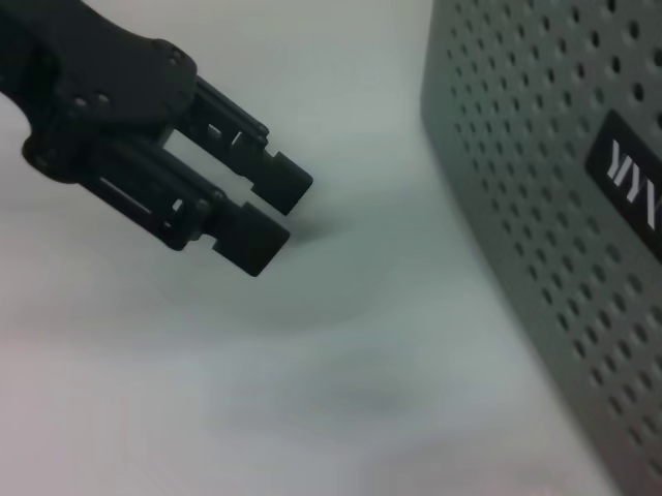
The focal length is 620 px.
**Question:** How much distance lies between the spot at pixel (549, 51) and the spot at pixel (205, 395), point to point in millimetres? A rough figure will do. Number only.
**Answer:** 168

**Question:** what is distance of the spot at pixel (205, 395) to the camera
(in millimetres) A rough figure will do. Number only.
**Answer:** 240

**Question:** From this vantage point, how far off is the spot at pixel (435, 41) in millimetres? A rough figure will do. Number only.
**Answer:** 251

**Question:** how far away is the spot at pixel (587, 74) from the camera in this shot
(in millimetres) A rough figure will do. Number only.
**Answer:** 165

